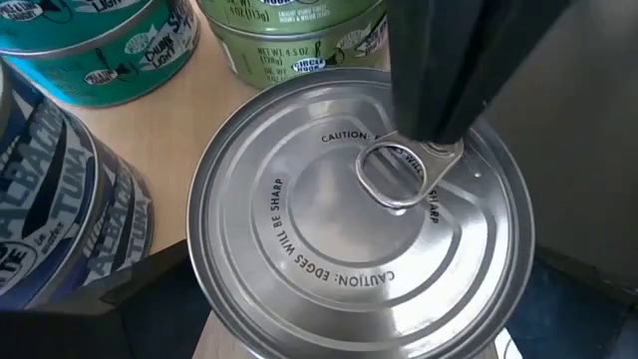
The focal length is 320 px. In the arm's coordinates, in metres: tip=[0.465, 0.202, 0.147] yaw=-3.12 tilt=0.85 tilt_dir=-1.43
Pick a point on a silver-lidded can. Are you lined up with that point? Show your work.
Silver-lidded can: at (359, 219)
Going straight down, the gripper lands at: (351, 238)
Offset right in the picture ≈ 0.003 m
Offset up in the picture ≈ -0.006 m (as if seen from straight overhead; perspective puts the point's pixel above the landing spot)
Picture right, in the arm's axes = (cos(yaw), sin(yaw)) = (cos(-3.12), sin(-3.12)) = (-1.000, -0.022)
Picture up, in the arm's axes = (-sin(yaw), cos(yaw)) = (0.022, -1.000)
Move = offset right · picture right + offset up · picture up = 0.003 · (-1.000, -0.022) + (-0.006) · (0.022, -1.000) = (-0.003, 0.006) m
Goal = tip + move = (0.465, 0.202) + (-0.003, 0.006) = (0.462, 0.208) m
Distance to move = √((-0.003)² + 0.006²) = 0.007 m
Lined up (within 0.02 m)? 0.007 < 0.02, so yes
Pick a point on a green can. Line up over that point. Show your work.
Green can: at (299, 40)
Going straight down, the gripper lands at: (351, 238)
Offset right in the picture ≈ -0.014 m
Offset up in the picture ≈ 0.061 m
Picture right, in the arm's axes = (cos(yaw), sin(yaw)) = (cos(-3.12), sin(-3.12)) = (-1.000, -0.022)
Picture up, in the arm's axes = (-sin(yaw), cos(yaw)) = (0.022, -1.000)
Move = offset right · picture right + offset up · picture up = -0.014 · (-1.000, -0.022) + 0.061 · (0.022, -1.000) = (0.015, -0.061) m
Goal = tip + move = (0.465, 0.202) + (0.015, -0.061) = (0.480, 0.141) m
Distance to move = √(0.015² + (-0.061)²) = 0.063 m
Lined up before the move (within 0.02 m)? 0.063 ≥ 0.02, so no
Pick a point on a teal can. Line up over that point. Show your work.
Teal can: at (90, 50)
Going straight down, the gripper lands at: (351, 238)
Offset right in the picture ≈ -0.097 m
Offset up in the picture ≈ 0.069 m
Picture right, in the arm's axes = (cos(yaw), sin(yaw)) = (cos(-3.12), sin(-3.12)) = (-1.000, -0.022)
Picture up, in the arm's axes = (-sin(yaw), cos(yaw)) = (0.022, -1.000)
Move = offset right · picture right + offset up · picture up = -0.097 · (-1.000, -0.022) + 0.069 · (0.022, -1.000) = (0.099, -0.067) m
Goal = tip + move = (0.465, 0.202) + (0.099, -0.067) = (0.564, 0.135) m
Distance to move = √(0.099² + (-0.067)²) = 0.120 m
Lined up before the move (within 0.02 m)? 0.120 ≥ 0.02, so no
